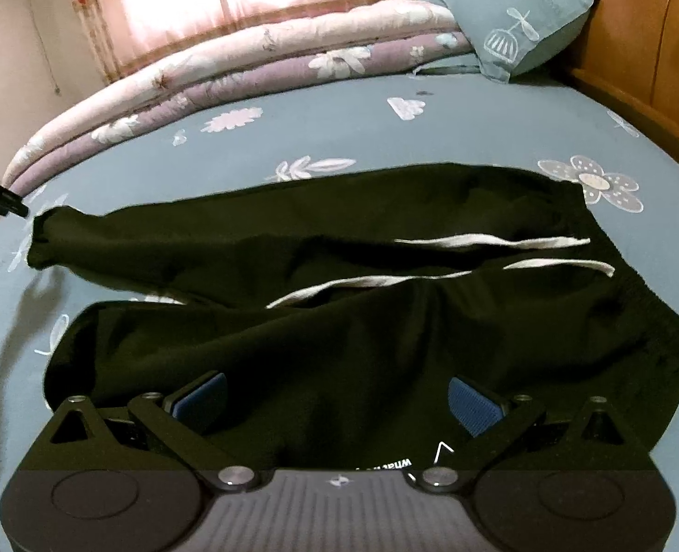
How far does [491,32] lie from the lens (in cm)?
65.1

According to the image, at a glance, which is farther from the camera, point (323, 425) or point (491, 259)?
point (491, 259)

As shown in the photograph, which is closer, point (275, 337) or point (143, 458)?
point (143, 458)

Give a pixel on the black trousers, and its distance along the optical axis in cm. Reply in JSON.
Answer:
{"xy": [332, 265], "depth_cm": 28.8}

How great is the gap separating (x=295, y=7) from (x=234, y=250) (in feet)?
7.374

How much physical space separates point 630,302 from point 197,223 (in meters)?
0.457

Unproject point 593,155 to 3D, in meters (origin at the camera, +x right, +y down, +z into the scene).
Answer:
(0.403, -0.200, 0.417)

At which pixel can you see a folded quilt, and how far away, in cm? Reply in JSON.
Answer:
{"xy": [240, 65], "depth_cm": 79.0}

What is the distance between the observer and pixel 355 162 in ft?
1.499

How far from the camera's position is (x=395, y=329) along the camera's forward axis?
219mm

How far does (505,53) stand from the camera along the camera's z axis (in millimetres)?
643

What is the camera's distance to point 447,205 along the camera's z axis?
1.099 feet

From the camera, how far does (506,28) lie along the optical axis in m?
0.616

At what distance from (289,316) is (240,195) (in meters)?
0.277

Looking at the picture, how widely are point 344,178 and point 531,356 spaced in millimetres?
290

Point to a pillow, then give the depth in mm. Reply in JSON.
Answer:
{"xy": [522, 27], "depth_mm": 590}

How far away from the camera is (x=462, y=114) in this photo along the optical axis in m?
0.547

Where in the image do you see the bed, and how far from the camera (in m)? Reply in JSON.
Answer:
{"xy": [351, 120], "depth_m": 0.576}

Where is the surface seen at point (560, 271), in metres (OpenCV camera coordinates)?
(0.172, -0.006, 0.230)

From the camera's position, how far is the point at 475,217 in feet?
1.028

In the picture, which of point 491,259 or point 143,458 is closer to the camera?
point 143,458
